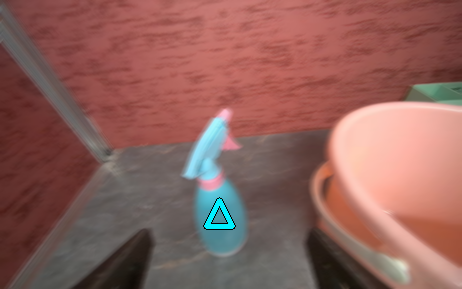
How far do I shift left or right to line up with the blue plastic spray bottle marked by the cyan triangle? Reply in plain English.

The side offset from the fingertips to the blue plastic spray bottle marked by the cyan triangle works out to 12 millimetres to the left.

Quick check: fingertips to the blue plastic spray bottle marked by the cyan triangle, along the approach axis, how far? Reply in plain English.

To be level with the blue plastic spray bottle marked by the cyan triangle, the gripper must still advance 87 millimetres.

